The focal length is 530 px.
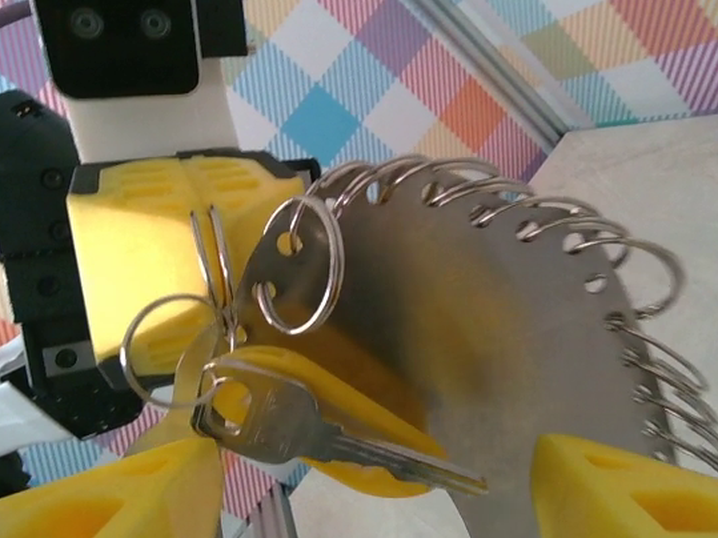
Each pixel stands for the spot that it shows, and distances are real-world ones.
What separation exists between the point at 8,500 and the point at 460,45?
0.83 meters

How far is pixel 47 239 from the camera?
0.15m

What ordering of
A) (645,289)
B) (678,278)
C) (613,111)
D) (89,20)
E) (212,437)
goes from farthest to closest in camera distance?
1. (613,111)
2. (645,289)
3. (678,278)
4. (89,20)
5. (212,437)

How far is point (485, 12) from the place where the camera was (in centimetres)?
72.9

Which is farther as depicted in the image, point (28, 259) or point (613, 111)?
point (613, 111)

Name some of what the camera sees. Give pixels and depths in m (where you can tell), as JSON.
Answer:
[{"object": "silver key", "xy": [295, 426], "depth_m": 0.095}, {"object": "small ring", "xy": [168, 345]}]

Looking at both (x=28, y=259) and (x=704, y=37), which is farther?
(x=704, y=37)

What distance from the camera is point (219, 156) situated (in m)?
0.15

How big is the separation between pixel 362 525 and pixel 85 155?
564 millimetres

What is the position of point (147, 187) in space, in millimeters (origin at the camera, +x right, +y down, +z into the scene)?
(-46, -18, 113)

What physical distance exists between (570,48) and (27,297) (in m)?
0.70

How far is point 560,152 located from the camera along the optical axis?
0.78 metres

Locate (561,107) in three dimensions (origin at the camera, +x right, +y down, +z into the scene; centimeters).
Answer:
(31.5, -25.1, 80.3)

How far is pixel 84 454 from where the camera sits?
71.2cm

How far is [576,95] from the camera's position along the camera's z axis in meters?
0.75

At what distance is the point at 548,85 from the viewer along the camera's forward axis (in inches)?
30.82

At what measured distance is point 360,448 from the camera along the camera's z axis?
0.10 m

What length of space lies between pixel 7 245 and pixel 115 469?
98 mm
